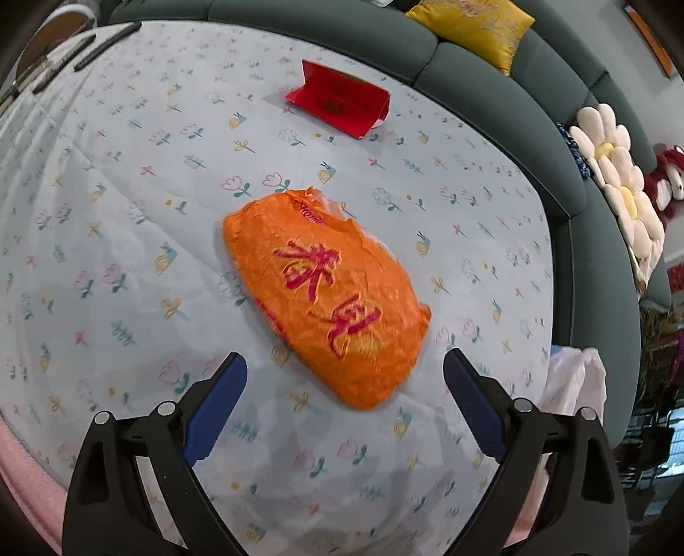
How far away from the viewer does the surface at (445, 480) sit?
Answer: 15.6 centimetres from the camera.
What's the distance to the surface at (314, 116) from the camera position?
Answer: I'd say 21.6 centimetres.
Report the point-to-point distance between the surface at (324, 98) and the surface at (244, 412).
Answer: 28.0 centimetres or so.
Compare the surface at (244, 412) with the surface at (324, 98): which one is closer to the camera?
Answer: the surface at (244, 412)
